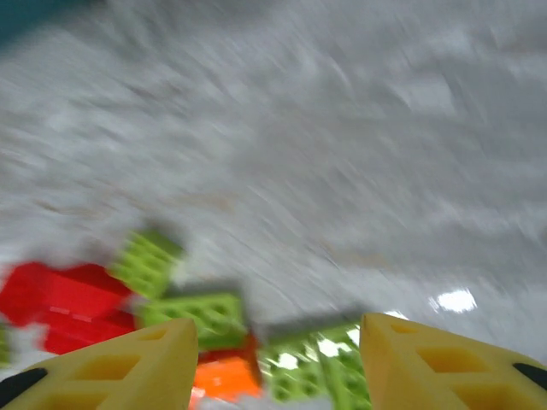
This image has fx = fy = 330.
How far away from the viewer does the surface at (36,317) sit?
approx. 21.3 cm
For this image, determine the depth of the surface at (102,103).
approx. 22.0 cm
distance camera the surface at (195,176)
approx. 21.1 cm
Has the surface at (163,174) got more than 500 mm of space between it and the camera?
no
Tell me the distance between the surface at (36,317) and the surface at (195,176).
approx. 13.8 cm
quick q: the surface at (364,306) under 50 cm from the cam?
yes
